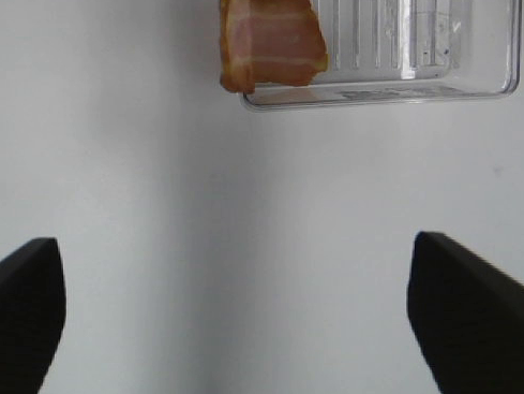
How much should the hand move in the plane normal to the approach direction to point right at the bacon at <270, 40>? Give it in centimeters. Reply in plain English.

The offset is 2 cm right and 2 cm up.

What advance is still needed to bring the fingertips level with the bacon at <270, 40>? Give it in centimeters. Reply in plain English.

The bacon at <270, 40> is 17 cm ahead.

